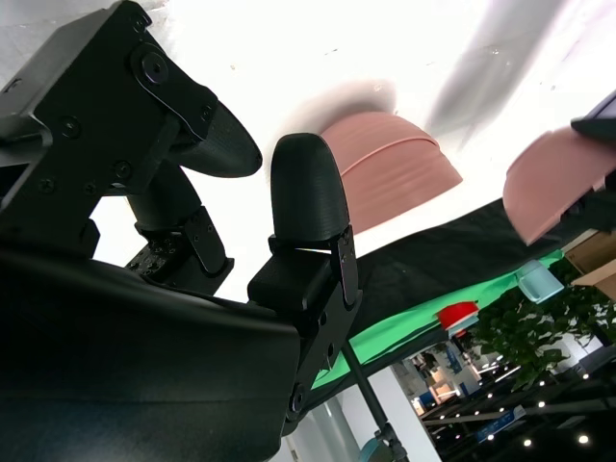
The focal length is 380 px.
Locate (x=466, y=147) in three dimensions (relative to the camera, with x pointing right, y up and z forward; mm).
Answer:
(194, 107, 471)

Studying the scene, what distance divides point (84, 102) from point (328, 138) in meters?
0.25

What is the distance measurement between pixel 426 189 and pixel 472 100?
180mm

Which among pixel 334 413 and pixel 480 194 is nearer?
pixel 480 194

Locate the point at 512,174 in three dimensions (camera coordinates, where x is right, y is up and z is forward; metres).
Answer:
(0.187, 0.055, 0.349)

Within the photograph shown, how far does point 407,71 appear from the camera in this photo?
29.8cm

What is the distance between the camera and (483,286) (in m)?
0.88

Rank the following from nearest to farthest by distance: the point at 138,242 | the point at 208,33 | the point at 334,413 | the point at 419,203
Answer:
the point at 208,33 < the point at 419,203 < the point at 138,242 < the point at 334,413

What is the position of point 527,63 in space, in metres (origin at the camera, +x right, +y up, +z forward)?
(0.217, 0.171, 0.375)

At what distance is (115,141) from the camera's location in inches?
2.79

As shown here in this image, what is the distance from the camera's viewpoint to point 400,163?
27.2cm

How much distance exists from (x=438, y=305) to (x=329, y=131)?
0.67m

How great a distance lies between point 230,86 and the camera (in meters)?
0.23

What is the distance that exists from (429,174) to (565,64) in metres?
0.29

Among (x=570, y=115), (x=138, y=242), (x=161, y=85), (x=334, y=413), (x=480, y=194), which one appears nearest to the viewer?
(x=161, y=85)

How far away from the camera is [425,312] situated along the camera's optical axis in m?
0.87

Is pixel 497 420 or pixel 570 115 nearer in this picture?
pixel 570 115

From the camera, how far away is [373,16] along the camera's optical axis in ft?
0.78

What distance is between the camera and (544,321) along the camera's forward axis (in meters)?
3.69

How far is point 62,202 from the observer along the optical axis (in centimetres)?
6.3

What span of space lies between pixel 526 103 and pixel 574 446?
5705 mm

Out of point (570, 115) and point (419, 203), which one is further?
point (570, 115)

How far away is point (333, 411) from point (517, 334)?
2.94 m
